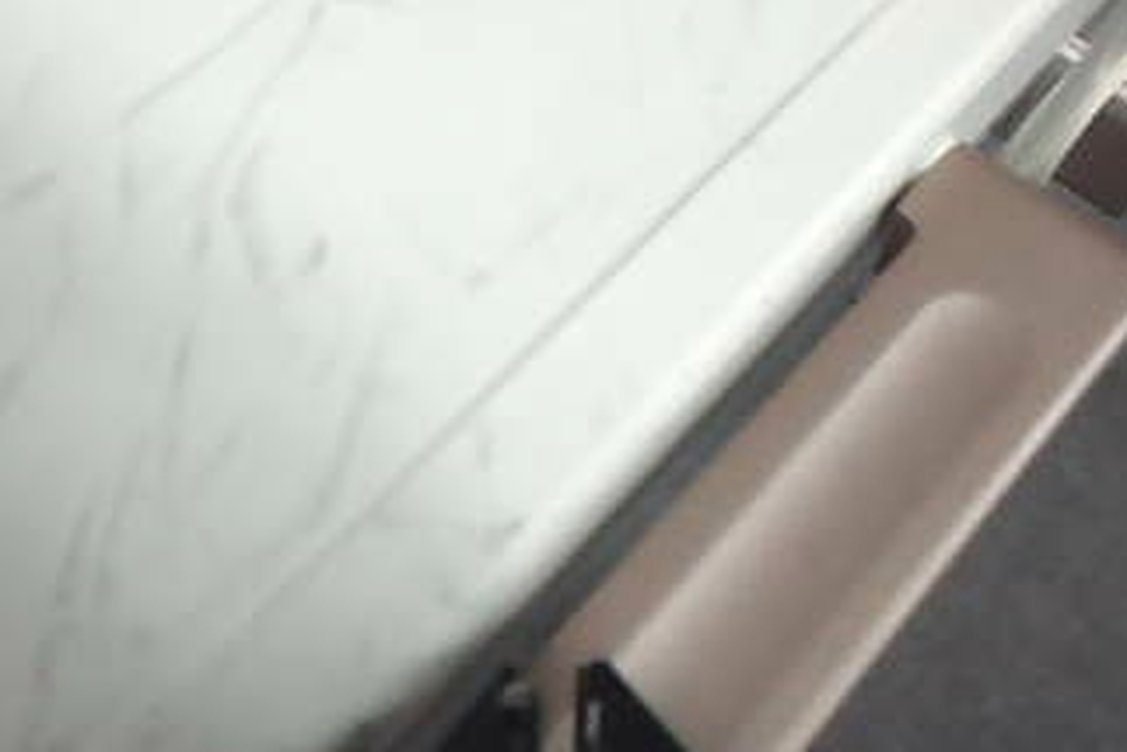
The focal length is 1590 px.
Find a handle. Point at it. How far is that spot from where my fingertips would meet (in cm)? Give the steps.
Where the fingertips would meet: pixel (571, 715), depth ≈ 12.3 cm
Handle: pixel (922, 442), depth ≈ 15.2 cm
Ahead = object depth - fingertip depth = 15.2 - 12.3 = 2.9 cm
Right of the fingertips ≈ 3.4 cm
Down from the fingertips ≈ -1.9 cm
Straight-line distance = √(ahead² + right² + down²) = √(2.9² + 3.4² + (-1.9)²) = 4.9 cm
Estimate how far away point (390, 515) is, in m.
0.129
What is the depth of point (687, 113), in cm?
15.0
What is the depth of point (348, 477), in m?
0.130
